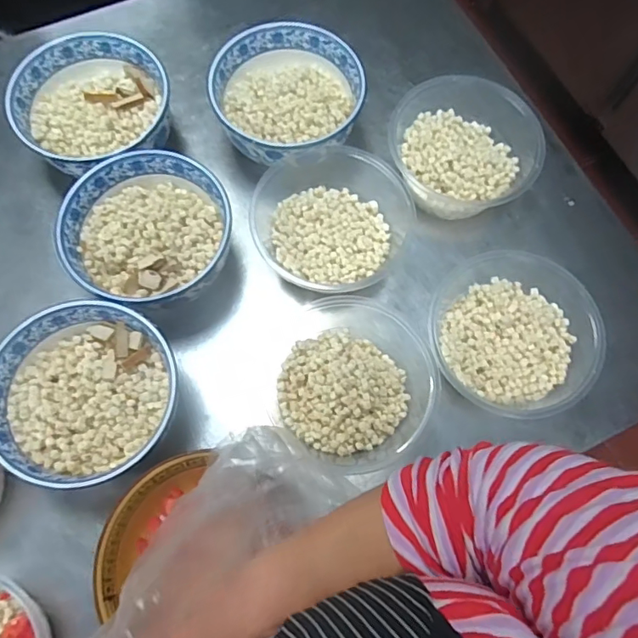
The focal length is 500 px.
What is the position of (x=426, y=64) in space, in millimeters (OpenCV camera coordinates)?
(142, -335, 696)

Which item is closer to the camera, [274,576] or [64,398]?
[274,576]

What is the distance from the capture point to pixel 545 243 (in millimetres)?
628

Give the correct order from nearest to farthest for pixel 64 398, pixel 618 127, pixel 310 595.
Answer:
pixel 310 595 < pixel 64 398 < pixel 618 127

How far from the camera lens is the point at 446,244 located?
1.986 feet

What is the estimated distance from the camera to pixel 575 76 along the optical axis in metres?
1.47

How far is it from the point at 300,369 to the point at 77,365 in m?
0.22

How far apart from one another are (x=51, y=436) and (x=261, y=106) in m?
0.41

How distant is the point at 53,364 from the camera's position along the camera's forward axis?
49.1 cm

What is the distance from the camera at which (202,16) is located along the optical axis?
2.397 feet

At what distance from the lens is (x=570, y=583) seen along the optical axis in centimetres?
20.6

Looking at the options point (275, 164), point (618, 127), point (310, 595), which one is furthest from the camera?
point (618, 127)

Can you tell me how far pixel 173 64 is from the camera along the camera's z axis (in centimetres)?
69.8

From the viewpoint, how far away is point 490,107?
2.017 ft

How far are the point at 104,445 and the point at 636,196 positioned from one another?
4.963 ft

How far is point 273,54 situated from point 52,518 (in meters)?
0.57

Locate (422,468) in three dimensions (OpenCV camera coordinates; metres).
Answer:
(0.069, 0.100, 0.328)

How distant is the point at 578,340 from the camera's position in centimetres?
51.1

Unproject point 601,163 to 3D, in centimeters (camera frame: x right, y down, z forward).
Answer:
(82.0, -44.5, 149.7)

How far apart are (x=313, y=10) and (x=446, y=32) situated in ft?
0.61

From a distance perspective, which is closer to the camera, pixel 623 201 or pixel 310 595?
pixel 310 595

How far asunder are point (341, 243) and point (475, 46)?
0.38m

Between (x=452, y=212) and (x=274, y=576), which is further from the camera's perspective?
(x=452, y=212)
